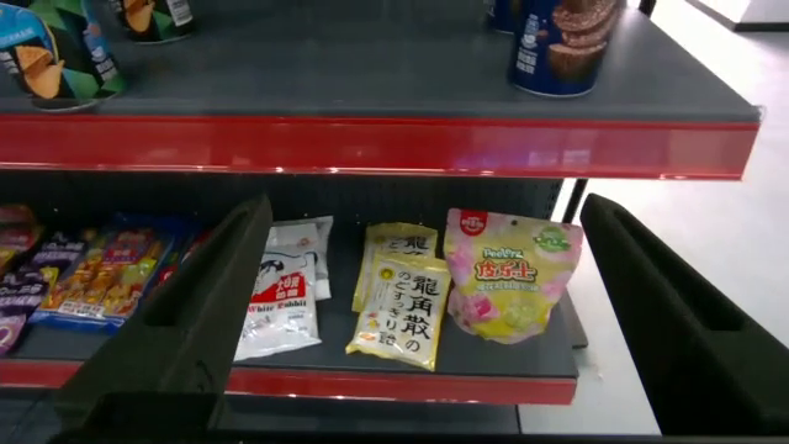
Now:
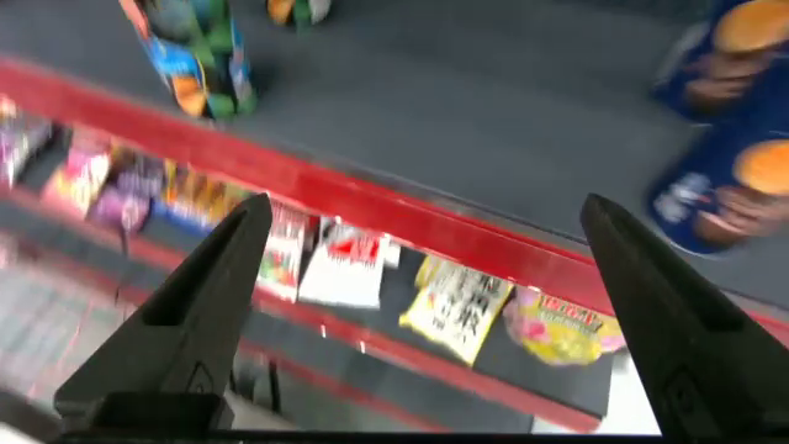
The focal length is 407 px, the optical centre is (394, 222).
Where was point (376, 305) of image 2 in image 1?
[317, 339]
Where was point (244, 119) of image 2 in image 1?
[115, 98]
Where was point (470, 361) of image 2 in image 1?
[430, 367]
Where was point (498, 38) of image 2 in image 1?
[353, 18]
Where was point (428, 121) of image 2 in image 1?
[304, 67]
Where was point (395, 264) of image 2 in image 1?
[327, 296]
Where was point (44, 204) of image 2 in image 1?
out of view
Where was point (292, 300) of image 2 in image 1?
hidden
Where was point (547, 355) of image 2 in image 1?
[503, 333]
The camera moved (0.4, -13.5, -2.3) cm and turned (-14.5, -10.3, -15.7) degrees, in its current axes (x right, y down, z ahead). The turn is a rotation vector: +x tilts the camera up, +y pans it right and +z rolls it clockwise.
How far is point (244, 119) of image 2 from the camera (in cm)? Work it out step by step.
In image 1: (115, 98)
Lens distortion: small
With the camera's turn undone = (115, 98) rotated by (14.5, 10.3, 15.7) degrees = (240, -74)
Shift in y = -74 - 119 = -193 px
Pixels from centre = -74 - 222 = -296 px
Depth = (focal length * move down - pixels from centre * move ahead) / shift = (407 * (-13.5) - (-296) * (-2.3)) / (-193) = (-5494.5 - 680.8) / (-193) = -6175.3 / (-193) = 32.0 cm
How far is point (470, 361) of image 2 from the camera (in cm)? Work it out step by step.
In image 1: (430, 367)
Lens distortion: small
With the camera's turn undone = (430, 367) rotated by (14.5, 10.3, 15.7) degrees = (475, 275)
Shift in y = 275 - 361 = -86 px
Pixels from centre = 275 - 222 = 53 px
Depth = (focal length * move down - pixels from centre * move ahead) / shift = (407 * (-13.5) - 53 * (-2.3)) / (-86) = (-5494.5 - (-121.9)) / (-86) = -5372.6 / (-86) = 62.5 cm
